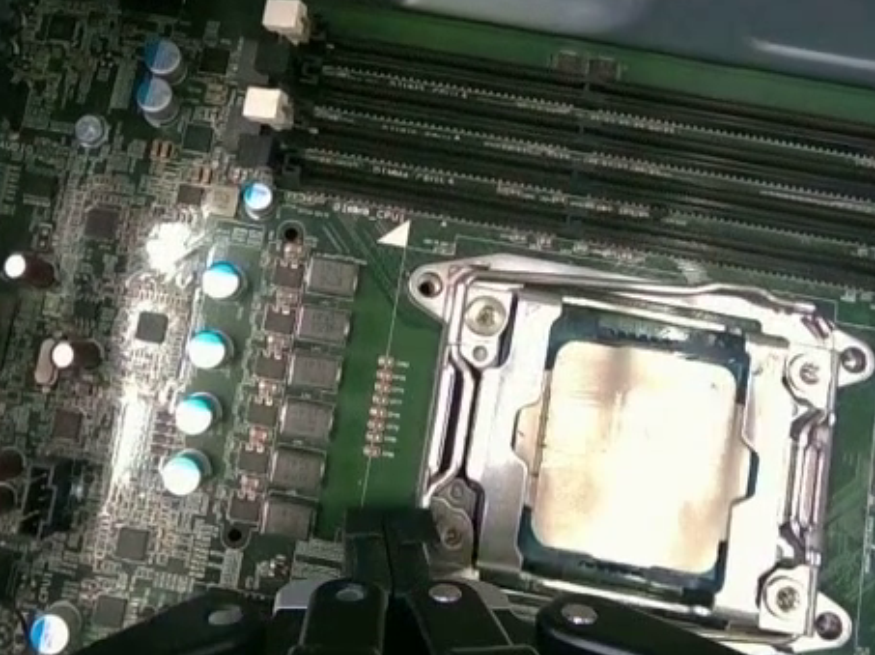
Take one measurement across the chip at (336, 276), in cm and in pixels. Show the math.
Actual span ≈ 1.1 cm
Opposite edges: (308, 272), (356, 280)
Apparent span = √((356 - 308)² + (280 - 272)²) = 49 px
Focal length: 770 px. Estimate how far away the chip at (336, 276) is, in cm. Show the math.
Depth = focal length · actual span / apparent span = 770 · 1.1 / 49 = 17.3 cm
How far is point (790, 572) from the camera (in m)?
0.158
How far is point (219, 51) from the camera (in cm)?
18.0
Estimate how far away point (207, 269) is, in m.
0.165
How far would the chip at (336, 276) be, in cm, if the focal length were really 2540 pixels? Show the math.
Depth = focal length · actual span / apparent span = 2540 · 1.1 / 49 = 57.0 cm
